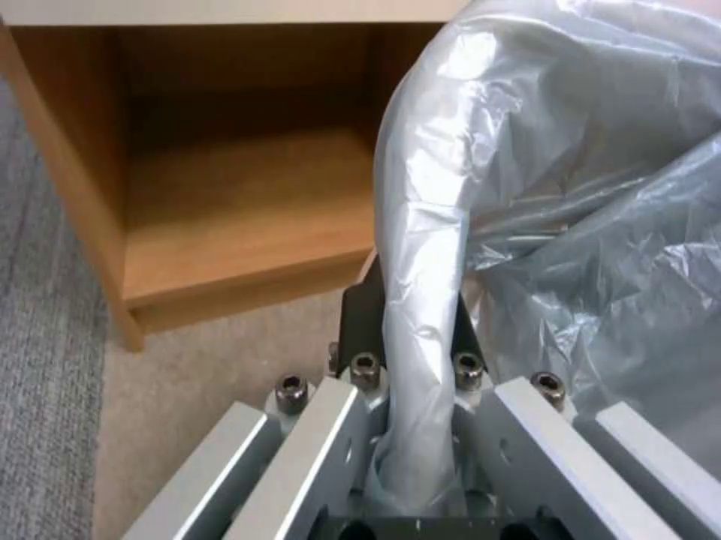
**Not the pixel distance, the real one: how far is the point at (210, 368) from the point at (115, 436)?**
Roughly 4.0 in

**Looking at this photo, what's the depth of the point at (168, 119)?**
Roughly 21.4 in

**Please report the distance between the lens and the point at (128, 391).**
Roughly 16.0 in

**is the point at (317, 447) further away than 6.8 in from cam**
No

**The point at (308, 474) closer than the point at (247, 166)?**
Yes

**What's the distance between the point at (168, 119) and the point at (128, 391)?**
Roughly 11.9 in

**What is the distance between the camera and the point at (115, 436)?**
Roughly 15.0 in

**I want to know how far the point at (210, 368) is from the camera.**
Roughly 16.9 in

